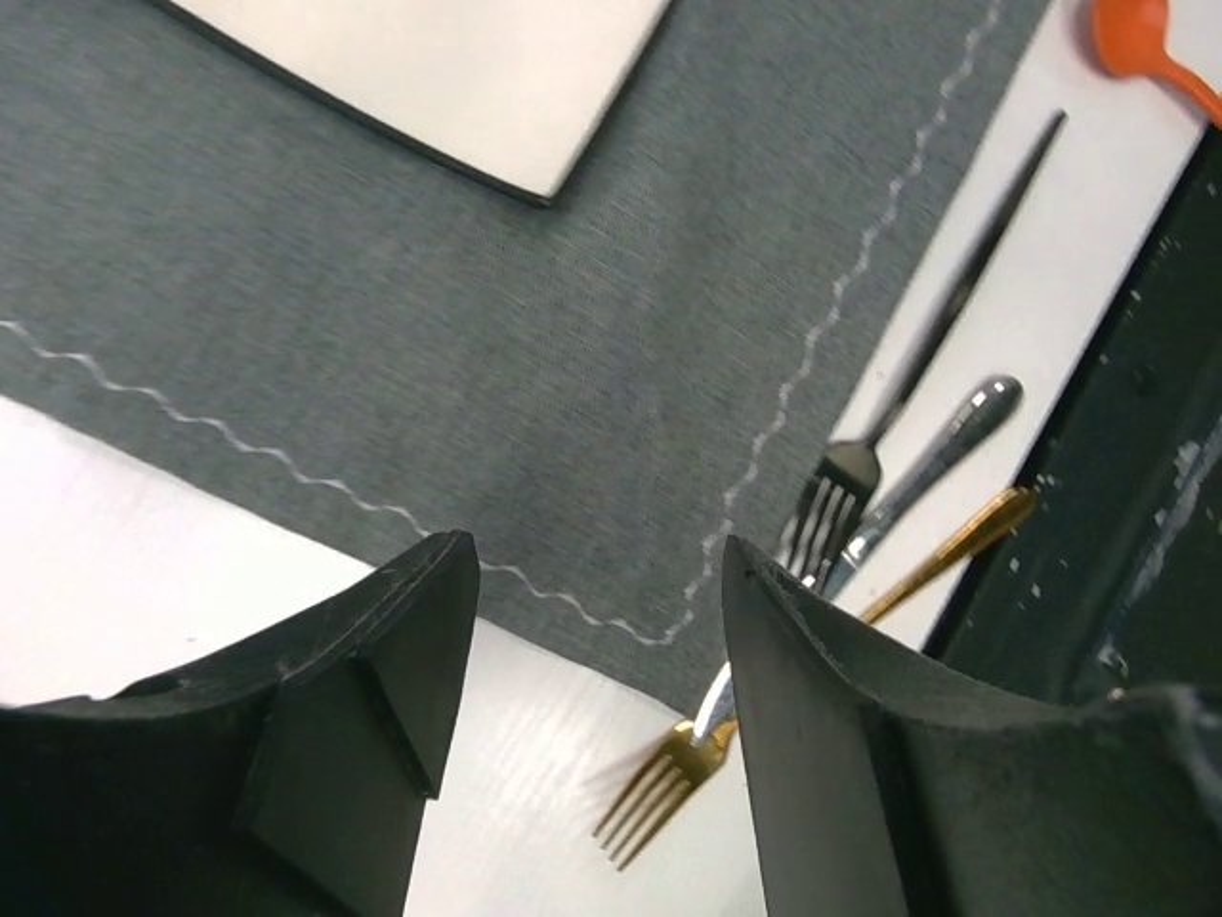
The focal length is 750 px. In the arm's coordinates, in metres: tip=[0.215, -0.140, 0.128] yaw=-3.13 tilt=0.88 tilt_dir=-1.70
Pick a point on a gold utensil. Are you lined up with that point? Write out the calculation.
Gold utensil: pixel (684, 759)
Going straight down, the gripper lands at: (556, 504)
Gap right in the image ≈ 0.048 m
Gap up in the image ≈ -0.096 m
Image right, in the arm's axes = (cos(yaw), sin(yaw)) = (cos(-3.13), sin(-3.13)) = (-1.000, -0.012)
Image up, in the arm's axes = (-sin(yaw), cos(yaw)) = (0.012, -1.000)
Move = gap right · image right + gap up · image up = 0.048 · (-1.000, -0.012) + (-0.096) · (0.012, -1.000) = (-0.049, 0.095) m
Target = tip + move = (0.215, -0.140) + (-0.049, 0.095) = (0.166, -0.045) m
Length of the move = √((-0.049)² + 0.095²) = 0.107 m
Lined up (within 0.02 m)? 0.107 ≥ 0.02, so no
